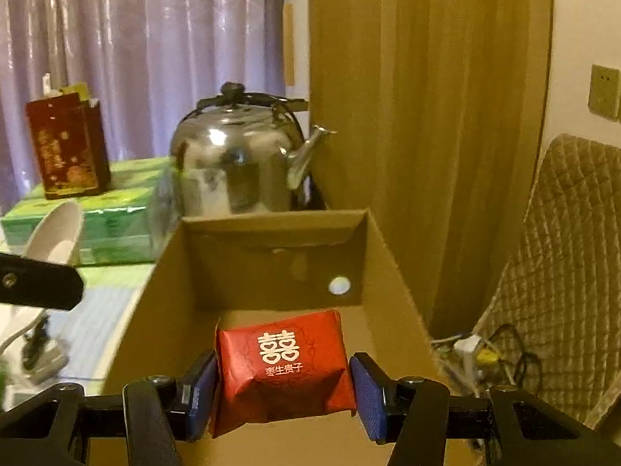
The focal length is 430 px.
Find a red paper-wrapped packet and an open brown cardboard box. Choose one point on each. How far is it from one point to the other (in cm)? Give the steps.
Red paper-wrapped packet: pixel (283, 367), depth ≈ 13.0 cm
Open brown cardboard box: pixel (275, 259), depth ≈ 48.3 cm
Offset across the image ≈ 3.6 cm
Depth offset = 48.3 − 13.0 = 35.3 cm
Straight-line distance = √(offset across the image² + depth offset²) = √(3.6² + 35.3²) = 35.5 cm
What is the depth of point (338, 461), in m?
0.33
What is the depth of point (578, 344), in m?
0.56
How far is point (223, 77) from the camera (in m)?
1.44
